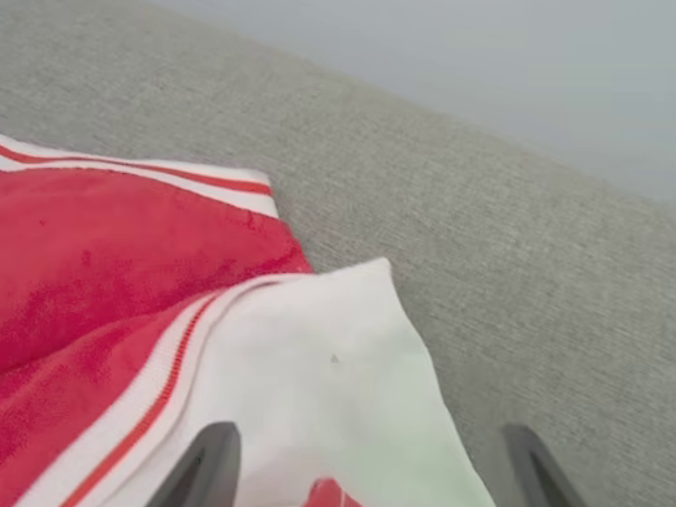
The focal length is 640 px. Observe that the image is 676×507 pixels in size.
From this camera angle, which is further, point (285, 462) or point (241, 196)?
point (241, 196)

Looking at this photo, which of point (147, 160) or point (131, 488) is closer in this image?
point (131, 488)

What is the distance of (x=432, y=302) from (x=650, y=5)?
21.0cm

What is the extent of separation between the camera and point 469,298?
0.708 ft

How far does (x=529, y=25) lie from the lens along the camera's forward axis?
35.7 cm

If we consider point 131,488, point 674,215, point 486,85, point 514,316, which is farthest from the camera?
point 486,85

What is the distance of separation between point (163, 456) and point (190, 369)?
27 millimetres

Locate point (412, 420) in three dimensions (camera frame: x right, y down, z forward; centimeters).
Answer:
(2.1, 4.7, 17.7)

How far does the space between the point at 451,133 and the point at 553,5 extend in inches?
4.85

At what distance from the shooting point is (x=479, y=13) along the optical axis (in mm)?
366

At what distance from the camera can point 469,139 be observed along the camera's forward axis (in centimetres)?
27.1

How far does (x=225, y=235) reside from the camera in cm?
21.3

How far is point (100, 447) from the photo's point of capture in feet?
0.530

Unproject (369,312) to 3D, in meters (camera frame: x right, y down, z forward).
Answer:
(0.009, 0.018, 0.194)

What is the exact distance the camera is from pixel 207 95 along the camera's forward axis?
26.9 centimetres

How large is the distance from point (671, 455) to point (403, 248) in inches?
4.23

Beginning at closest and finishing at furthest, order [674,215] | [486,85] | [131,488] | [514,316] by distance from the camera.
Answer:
[131,488] < [514,316] < [674,215] < [486,85]

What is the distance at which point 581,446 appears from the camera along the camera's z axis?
18.6 centimetres

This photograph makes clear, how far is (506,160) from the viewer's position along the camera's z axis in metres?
0.266

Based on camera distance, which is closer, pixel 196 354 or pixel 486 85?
pixel 196 354

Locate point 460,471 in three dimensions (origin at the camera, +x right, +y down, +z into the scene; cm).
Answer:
(3.4, 6.0, 17.2)

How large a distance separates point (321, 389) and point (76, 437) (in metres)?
0.065

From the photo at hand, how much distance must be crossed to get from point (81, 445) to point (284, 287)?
7.2 centimetres
